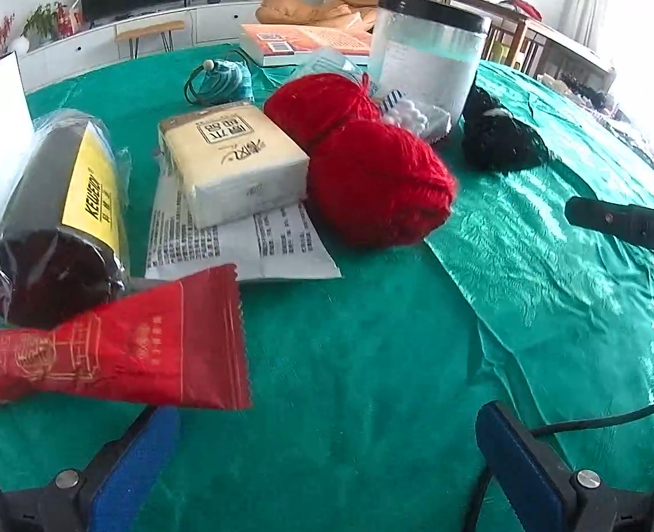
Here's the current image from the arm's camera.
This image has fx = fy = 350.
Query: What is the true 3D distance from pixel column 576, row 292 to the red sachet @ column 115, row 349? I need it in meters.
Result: 0.229
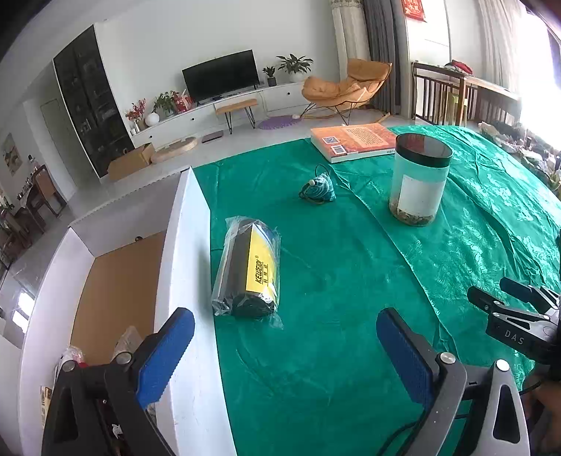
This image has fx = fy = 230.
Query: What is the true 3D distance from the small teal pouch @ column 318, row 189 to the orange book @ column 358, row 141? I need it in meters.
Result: 0.225
